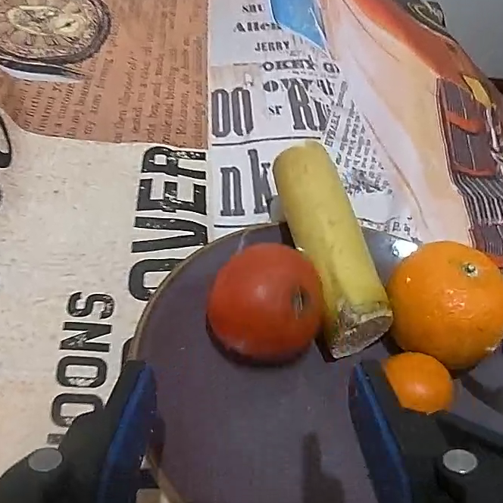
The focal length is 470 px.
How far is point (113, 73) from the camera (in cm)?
33.3
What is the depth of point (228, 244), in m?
0.228
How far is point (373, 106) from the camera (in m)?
0.341
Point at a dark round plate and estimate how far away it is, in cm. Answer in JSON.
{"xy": [260, 460], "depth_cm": 16.6}
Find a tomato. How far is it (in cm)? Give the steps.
Pixel: (263, 299)
Edges: (264, 243), (264, 362)
Size in pixels = 362 - 243 = 119 px
Real size ≈ 4.7 cm
Distance from the camera = focal length · real size / size in pixels = 470 · 4.7 / 119 = 18.6 cm
